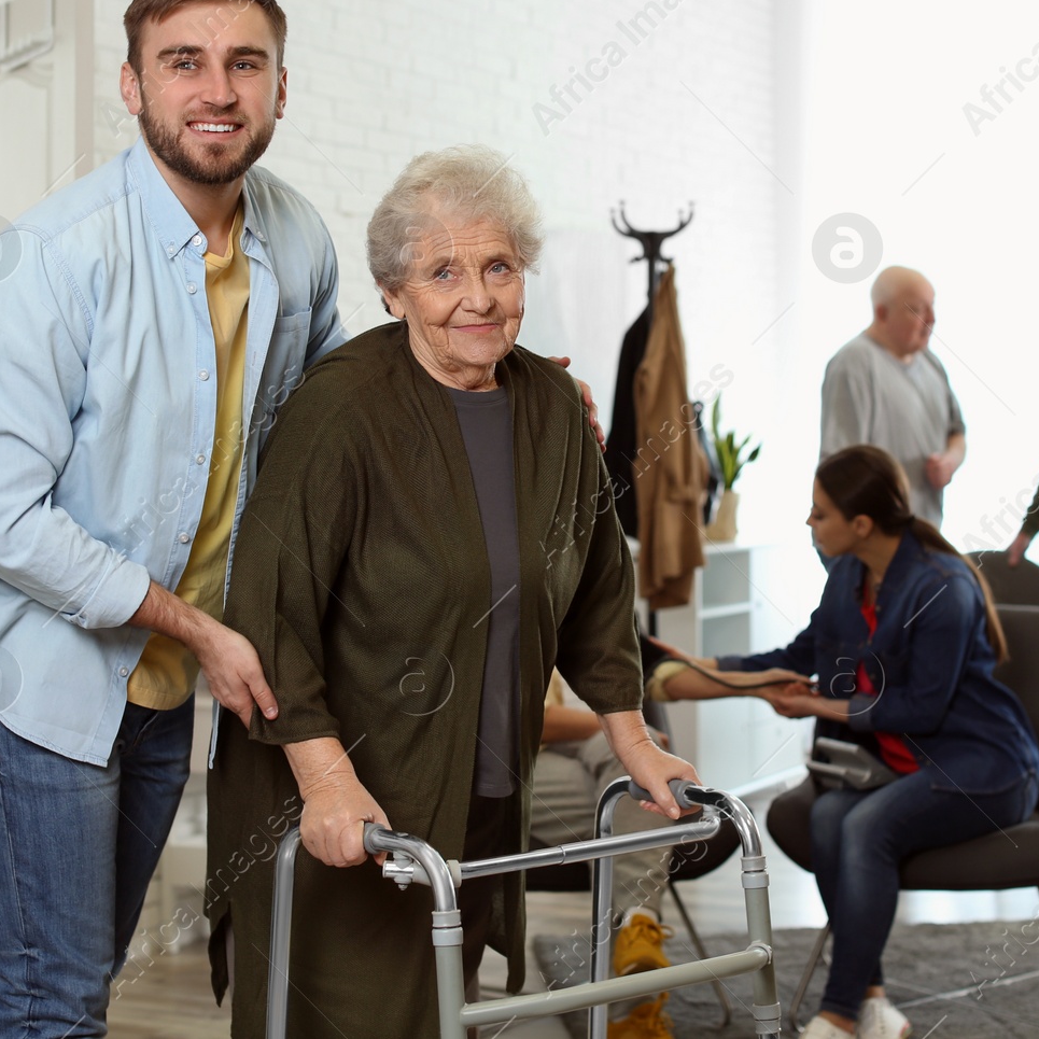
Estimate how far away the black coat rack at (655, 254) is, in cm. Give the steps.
Endpoints: (690, 203), (649, 304)
True size ≈ 37.6 cm
Apparent size = √((690 − 649)² + (304 − 203)²) = 109 px
Focal length ≈ 1590 px
Distance = focal length × true size / apparent size = 1590 × 37.6 / 109 = 548.5 cm
